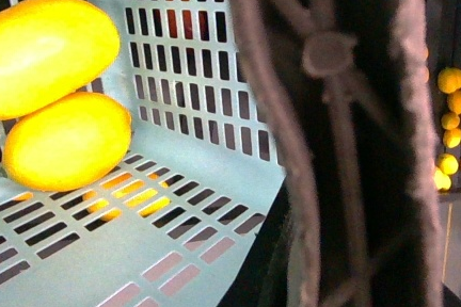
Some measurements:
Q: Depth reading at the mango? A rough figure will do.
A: 24 centimeters
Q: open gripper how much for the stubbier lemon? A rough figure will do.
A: 6 centimeters
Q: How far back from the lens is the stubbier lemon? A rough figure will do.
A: 27 centimeters
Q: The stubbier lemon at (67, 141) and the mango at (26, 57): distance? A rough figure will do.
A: 6 centimeters
